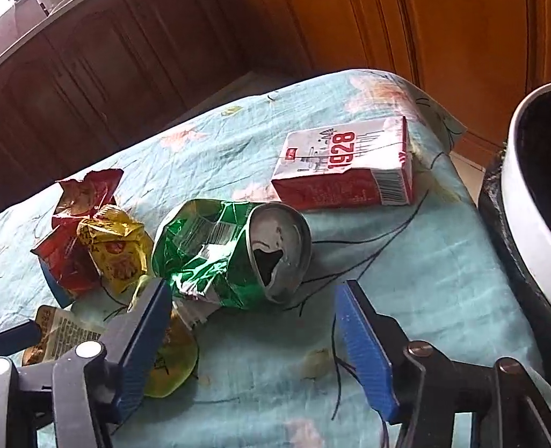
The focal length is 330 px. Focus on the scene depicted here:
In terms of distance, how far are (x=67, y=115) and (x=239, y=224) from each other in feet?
4.229

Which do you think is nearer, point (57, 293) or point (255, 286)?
point (255, 286)

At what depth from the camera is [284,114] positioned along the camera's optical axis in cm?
28.9

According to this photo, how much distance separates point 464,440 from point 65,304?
276mm

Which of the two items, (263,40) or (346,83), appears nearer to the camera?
(346,83)

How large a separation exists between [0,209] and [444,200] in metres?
1.640

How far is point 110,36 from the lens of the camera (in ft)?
3.298

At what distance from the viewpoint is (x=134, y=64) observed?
44.27 inches

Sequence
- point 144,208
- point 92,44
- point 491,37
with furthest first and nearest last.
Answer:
point 92,44
point 491,37
point 144,208

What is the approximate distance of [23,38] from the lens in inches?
32.18

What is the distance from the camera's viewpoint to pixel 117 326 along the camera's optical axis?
0.291 feet

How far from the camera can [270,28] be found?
0.996 meters

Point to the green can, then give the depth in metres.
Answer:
(229, 254), 0.162 metres

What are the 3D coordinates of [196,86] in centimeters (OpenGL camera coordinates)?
(-33.4, 59.0, -131.1)

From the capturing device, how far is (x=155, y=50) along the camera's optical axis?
1.132 m

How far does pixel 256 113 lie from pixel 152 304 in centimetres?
24.8

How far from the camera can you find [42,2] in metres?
0.993

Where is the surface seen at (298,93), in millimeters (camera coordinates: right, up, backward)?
(24, 124, -300)
